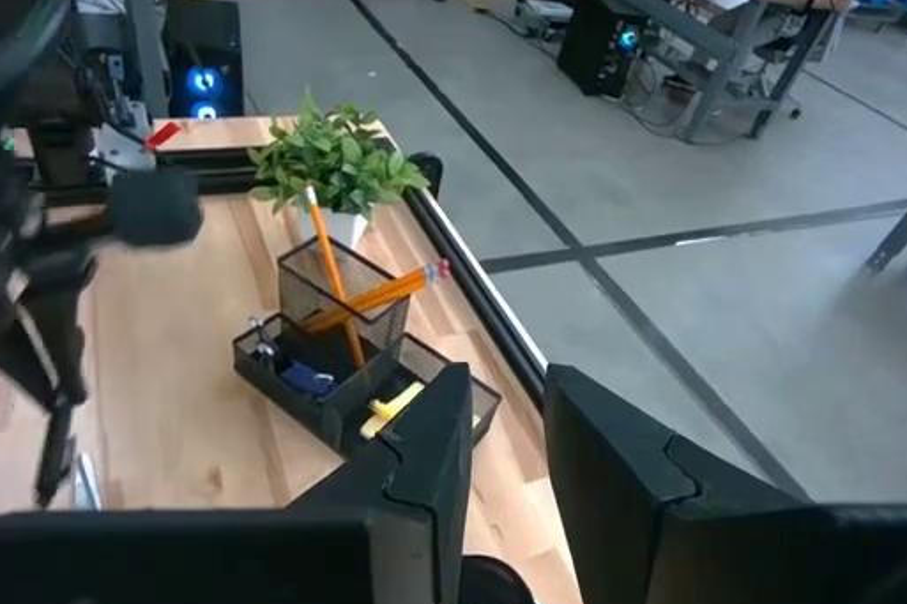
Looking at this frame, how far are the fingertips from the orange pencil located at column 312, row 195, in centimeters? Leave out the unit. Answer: 43.1
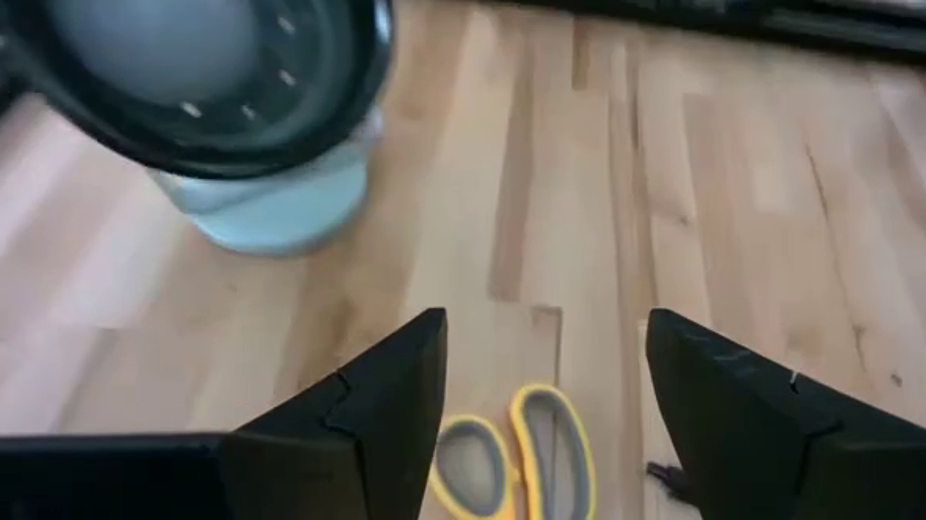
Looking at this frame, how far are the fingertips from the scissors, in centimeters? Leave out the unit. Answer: 15.4
